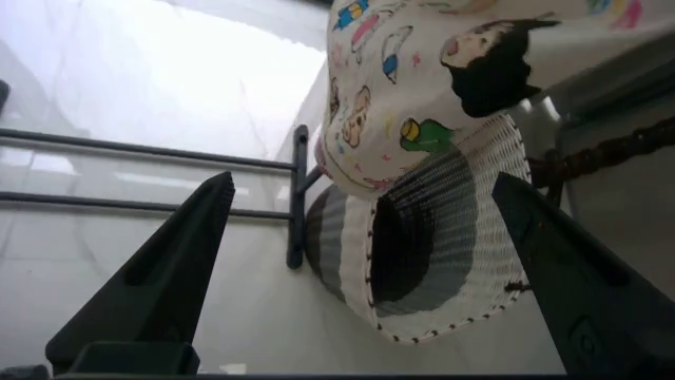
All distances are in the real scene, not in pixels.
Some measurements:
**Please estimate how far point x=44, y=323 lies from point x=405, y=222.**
Roughly 89.1 cm.

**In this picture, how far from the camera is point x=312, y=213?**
Roughly 89.5 cm.

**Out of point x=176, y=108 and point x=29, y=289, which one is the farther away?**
Point x=176, y=108.

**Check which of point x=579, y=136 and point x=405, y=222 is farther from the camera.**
Point x=579, y=136.

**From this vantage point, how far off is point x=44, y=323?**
Roughly 71.4 cm.

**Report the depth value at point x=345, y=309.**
Roughly 95.8 cm.

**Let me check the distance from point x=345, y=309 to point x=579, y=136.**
Roughly 116.0 cm.

